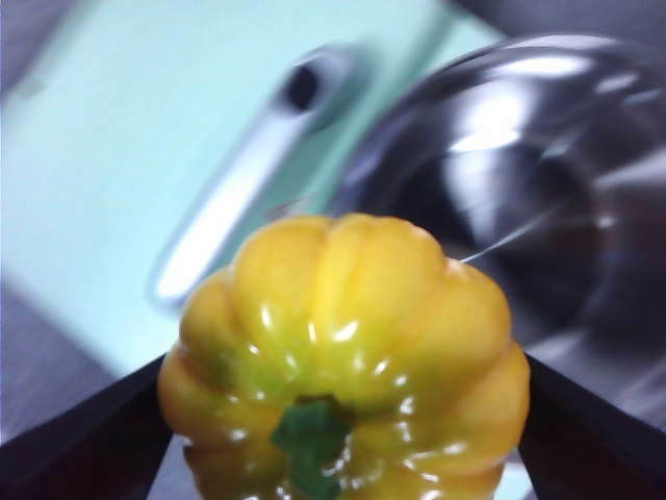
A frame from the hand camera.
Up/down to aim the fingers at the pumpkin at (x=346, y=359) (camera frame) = up
